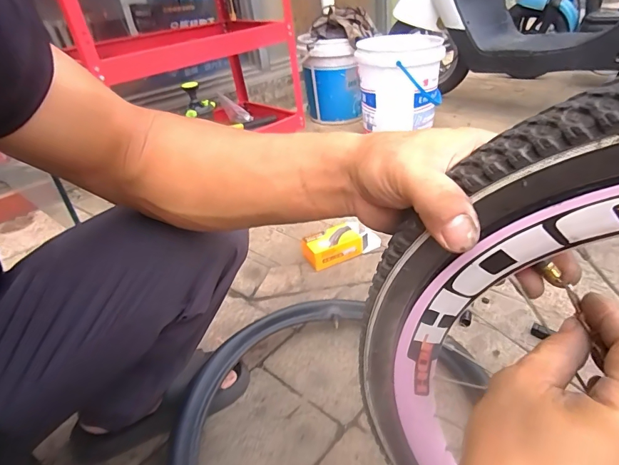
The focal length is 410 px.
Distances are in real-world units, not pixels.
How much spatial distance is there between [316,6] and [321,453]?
69.24 inches

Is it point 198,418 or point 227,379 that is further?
point 227,379

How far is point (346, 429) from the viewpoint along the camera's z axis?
0.584 metres

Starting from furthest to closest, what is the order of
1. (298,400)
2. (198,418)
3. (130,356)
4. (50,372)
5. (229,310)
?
(229,310)
(298,400)
(198,418)
(130,356)
(50,372)

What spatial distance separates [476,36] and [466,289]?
4.887 feet

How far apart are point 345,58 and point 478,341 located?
115.9 centimetres

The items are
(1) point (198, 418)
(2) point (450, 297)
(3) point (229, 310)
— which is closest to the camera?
(2) point (450, 297)

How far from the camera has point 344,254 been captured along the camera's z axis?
0.907m

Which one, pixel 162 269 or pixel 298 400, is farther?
pixel 298 400

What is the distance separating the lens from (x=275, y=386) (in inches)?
26.24

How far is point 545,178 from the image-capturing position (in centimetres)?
17.6

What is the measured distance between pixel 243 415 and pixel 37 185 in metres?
0.978

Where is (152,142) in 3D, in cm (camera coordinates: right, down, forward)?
(-11.9, -6.8, 32.2)

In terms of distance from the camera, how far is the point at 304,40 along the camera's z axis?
1.517 metres

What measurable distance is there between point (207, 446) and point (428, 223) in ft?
1.818

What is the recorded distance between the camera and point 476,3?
4.519 feet

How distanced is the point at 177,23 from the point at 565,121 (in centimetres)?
160.7

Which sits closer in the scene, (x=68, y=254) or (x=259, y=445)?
(x=68, y=254)

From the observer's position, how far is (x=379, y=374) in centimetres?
31.4

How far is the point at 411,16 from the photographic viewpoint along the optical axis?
1591mm

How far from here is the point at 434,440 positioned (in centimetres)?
32.6

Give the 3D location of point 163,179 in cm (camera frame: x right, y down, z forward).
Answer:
(-11.0, -4.0, 32.1)

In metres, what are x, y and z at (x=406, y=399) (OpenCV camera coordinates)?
(0.078, 0.133, 0.313)
